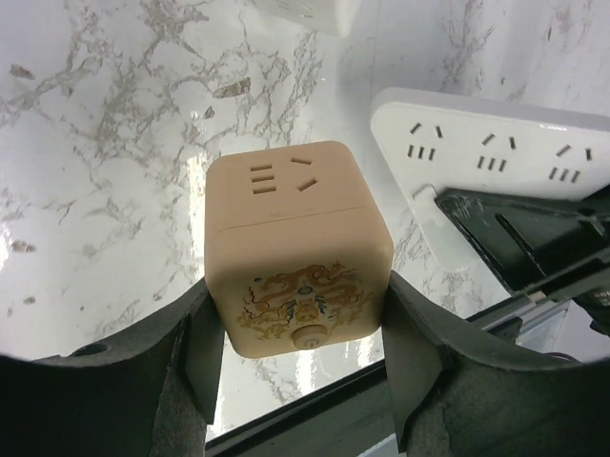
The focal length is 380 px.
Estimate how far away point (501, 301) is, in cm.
57.2
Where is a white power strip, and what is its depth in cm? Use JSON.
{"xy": [496, 143], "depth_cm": 20.9}
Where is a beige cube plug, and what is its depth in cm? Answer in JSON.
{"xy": [295, 248], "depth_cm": 10.3}
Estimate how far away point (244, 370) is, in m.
0.326
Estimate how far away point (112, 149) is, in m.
0.207
